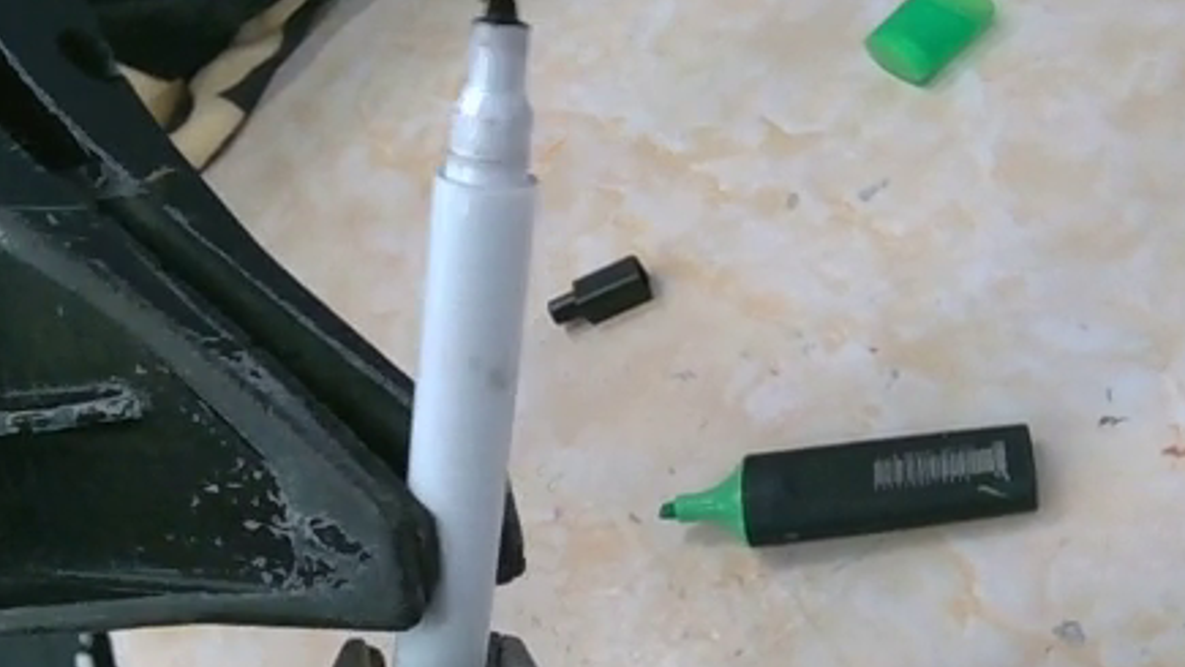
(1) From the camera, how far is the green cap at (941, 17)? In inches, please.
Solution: 14.4 in
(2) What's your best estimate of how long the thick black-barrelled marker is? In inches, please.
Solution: 3.8 in
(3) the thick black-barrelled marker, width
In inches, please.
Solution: 1.0 in
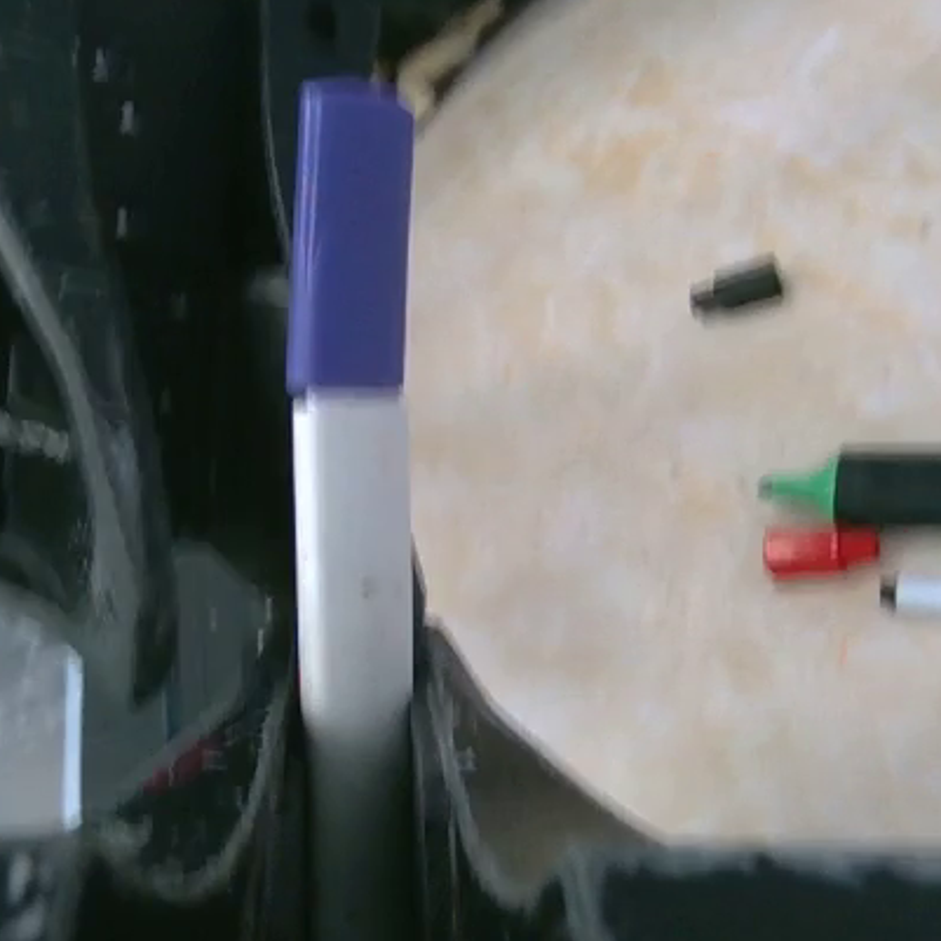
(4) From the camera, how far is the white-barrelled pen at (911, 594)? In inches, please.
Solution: 11.8 in
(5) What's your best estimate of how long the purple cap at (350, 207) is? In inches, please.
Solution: 1.2 in
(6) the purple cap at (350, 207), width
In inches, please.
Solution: 0.4 in
